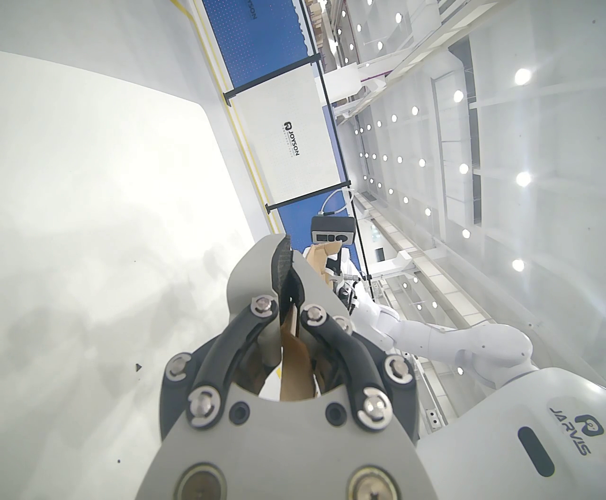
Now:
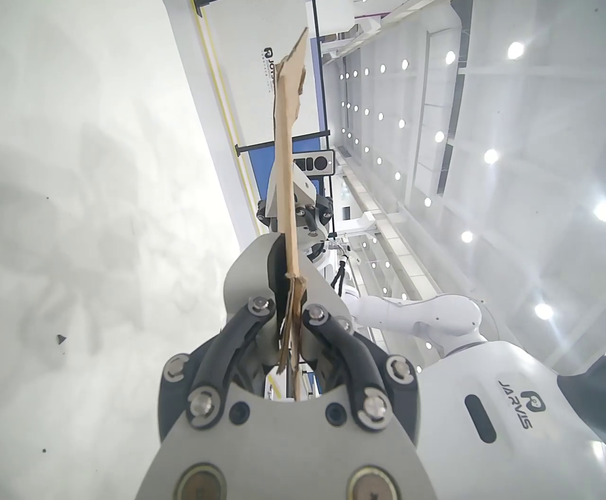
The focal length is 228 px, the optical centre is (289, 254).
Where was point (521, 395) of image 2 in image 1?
[575, 420]
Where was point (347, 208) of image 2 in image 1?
[380, 249]
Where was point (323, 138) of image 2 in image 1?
[345, 188]
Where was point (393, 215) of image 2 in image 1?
[430, 251]
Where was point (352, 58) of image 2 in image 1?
[364, 114]
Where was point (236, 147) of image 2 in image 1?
[267, 206]
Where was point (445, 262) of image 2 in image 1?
[500, 295]
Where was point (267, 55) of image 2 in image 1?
[287, 128]
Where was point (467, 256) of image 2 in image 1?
[523, 287]
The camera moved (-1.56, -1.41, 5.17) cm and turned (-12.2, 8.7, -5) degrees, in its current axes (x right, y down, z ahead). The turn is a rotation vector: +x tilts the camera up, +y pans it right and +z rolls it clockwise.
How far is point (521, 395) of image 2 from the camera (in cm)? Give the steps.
In image 1: (575, 420)
Lens distortion: too large to triangulate
Estimated depth ≈ 30.4 cm
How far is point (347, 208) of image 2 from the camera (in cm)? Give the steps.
In image 1: (380, 249)
Lens distortion: small
With the camera's turn undone = (380, 249) rotated by (12.2, -8.7, 5) degrees = (346, 207)
Parallax in x = 346 - 347 = -1 px, too small to triangulate
Estimated depth ≈ 690.5 cm
